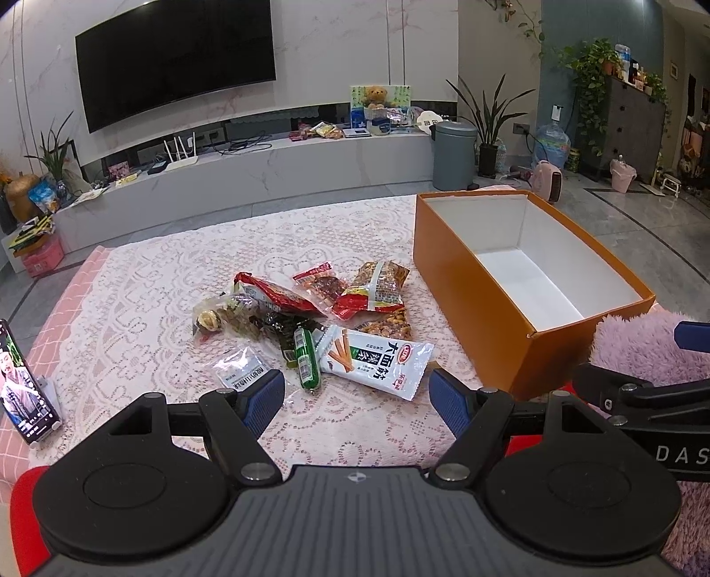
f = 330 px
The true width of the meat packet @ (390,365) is 55 millimetres.
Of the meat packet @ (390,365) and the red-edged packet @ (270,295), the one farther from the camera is the red-edged packet.
